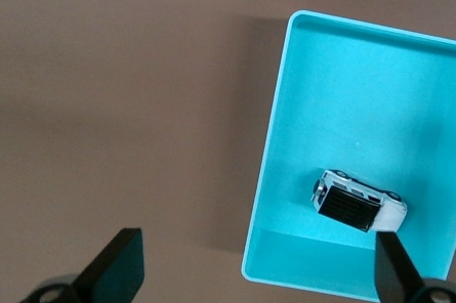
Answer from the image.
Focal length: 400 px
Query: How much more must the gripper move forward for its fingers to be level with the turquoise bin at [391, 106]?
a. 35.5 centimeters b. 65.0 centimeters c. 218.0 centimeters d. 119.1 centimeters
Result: a
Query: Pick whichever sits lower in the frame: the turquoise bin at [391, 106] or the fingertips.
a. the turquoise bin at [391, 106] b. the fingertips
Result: b
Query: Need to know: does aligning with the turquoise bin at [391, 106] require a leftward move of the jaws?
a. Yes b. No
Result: b
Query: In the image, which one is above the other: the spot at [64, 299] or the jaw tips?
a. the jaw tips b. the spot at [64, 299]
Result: a
